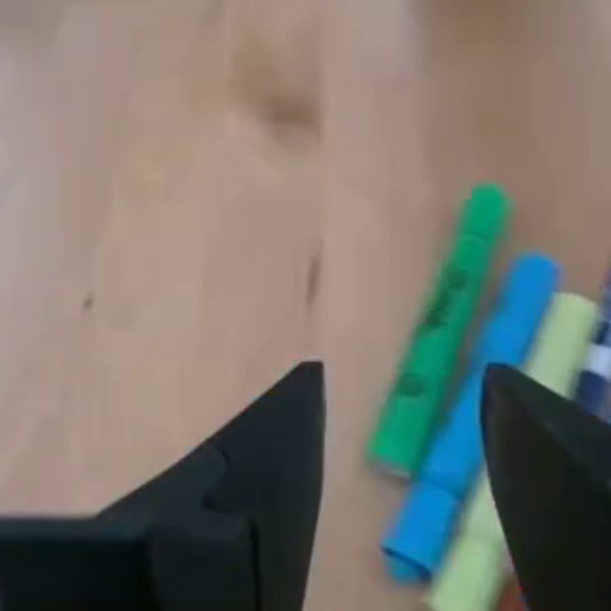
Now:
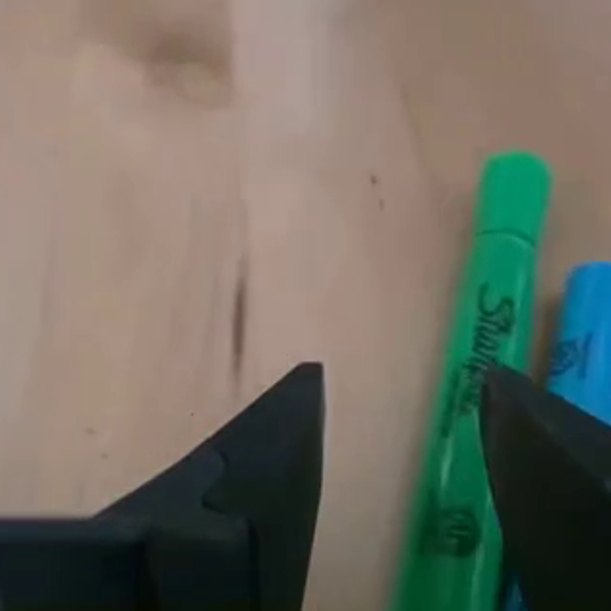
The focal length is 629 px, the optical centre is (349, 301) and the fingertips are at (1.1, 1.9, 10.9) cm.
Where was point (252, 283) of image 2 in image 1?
[322, 264]
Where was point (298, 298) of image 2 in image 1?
[348, 276]
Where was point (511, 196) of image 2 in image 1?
[477, 212]
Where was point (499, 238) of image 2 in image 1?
[466, 238]
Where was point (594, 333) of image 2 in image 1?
[517, 297]
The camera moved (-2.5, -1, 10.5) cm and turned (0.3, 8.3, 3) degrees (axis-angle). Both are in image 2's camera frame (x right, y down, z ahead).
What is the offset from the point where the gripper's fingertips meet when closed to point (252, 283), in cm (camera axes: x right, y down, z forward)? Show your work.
In image 1: (322, 264)
Lens distortion: small, but there's too little parallax to triangulate reliably
Estimated depth ≈ 15.0 cm
Right of the camera = (x - centre x) · depth / focal length = (252 - 349) · 15.0 / 629 = -2.3 cm
Down from the camera = (y - centre y) · depth / focal length = (283 - 301) · 15.0 / 629 = -0.4 cm
Offset = (right, down, depth) - fingertips = (-2.3, -0.4, 15.0) - (1.1, 1.9, 10.9) = (-3.4, -2.3, 4.1) cm
Is that point where the fingertips would close? no
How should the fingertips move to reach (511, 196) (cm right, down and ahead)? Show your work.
In image 1: (477, 212)
Lens distortion: small
Without the rotation = (477, 212) rotated by (-0.3, -8.3, -3) degrees = (380, 213)
Disparity in x = 380 - 511 = -131 px
Pixels from centre = 380 - 349 = 31 px
Depth = (focal length · move right - pixels from centre · move ahead) / disparity = (629 · (-2.5) - 31 · 10.5) / (-131) = (-1572.5 - 325.5) / (-131) = -1898 / (-131) = 14.5 cm
Right of the camera = (x - centre x) · depth / focal length = (511 - 349) · 14.5 / 629 = 3.7 cm
Down from the camera = (y - centre y) · depth / focal length = (196 - 301) · 14.5 / 629 = -2.4 cm
Offset = (right, down, depth) - fingertips = (3.7, -2.4, 14.5) - (1.1, 1.9, 10.9) = (2.6, -4.3, 3.6) cm
Is that point where the fingertips would close? no
